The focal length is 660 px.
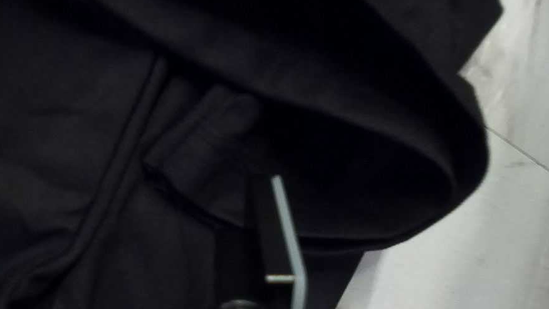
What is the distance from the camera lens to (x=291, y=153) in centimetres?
24.3

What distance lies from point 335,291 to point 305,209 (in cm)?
4.7

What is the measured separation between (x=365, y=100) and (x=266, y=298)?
0.13 meters

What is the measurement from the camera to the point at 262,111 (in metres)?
0.23

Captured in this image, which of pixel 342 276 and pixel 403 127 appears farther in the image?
pixel 342 276

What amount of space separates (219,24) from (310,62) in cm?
3.3

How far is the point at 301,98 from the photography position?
0.22m

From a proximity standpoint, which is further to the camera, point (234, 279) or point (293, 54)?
point (293, 54)

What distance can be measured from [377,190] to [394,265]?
0.237 feet

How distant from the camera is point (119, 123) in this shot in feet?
0.69

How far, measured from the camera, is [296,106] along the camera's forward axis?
0.734 feet

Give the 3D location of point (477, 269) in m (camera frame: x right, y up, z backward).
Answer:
(0.098, -0.056, -0.335)

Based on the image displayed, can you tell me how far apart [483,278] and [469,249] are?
19 millimetres

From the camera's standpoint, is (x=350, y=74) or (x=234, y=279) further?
(x=350, y=74)

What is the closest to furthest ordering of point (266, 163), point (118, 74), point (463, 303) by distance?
point (118, 74), point (266, 163), point (463, 303)

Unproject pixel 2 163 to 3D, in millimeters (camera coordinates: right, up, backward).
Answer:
(-81, -2, -190)

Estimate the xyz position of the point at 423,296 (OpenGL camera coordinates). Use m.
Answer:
(0.068, -0.066, -0.312)

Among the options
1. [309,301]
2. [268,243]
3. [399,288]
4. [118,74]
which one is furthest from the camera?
[399,288]

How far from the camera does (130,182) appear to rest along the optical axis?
21.5cm

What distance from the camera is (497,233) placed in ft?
1.13

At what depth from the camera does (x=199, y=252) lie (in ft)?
0.77

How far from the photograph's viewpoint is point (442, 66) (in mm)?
228

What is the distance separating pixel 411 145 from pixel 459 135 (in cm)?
2.2
